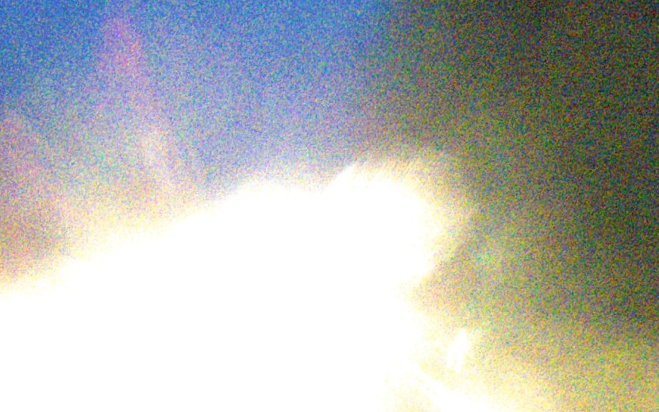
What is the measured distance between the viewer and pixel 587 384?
17.7 metres

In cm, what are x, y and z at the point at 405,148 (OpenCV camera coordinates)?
(315, -226, 5349)

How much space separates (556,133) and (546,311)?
663 cm

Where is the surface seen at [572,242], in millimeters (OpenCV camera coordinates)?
(6799, 979, 35709)

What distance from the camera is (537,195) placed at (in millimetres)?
38201

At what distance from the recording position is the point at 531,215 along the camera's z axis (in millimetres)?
46295

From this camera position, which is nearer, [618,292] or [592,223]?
[618,292]

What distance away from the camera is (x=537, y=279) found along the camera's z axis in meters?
43.1

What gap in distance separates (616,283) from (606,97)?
433cm

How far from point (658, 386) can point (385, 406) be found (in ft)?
16.1

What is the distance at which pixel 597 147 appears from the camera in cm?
3143

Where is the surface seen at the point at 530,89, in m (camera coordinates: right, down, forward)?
(5.32, -2.93, 34.03)

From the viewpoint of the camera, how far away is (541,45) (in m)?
34.4

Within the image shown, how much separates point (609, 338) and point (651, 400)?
18.2 feet

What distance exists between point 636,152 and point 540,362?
5780 mm

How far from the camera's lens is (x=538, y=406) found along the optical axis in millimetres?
17183

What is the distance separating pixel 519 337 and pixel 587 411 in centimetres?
1357

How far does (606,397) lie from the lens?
16133mm

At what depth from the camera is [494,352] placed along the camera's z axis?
3030cm

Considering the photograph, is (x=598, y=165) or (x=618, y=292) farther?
(x=598, y=165)
